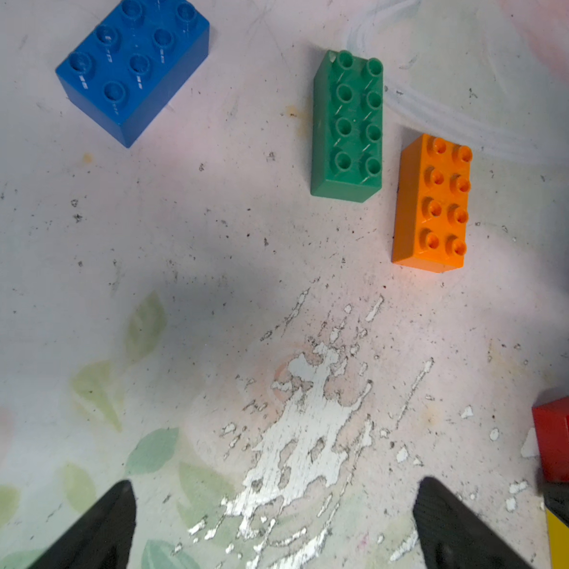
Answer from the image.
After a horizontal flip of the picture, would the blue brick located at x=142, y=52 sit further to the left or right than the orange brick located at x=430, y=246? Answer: right
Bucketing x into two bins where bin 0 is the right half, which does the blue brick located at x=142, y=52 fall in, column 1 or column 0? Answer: column 1
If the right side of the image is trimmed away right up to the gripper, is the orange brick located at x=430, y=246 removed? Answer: yes
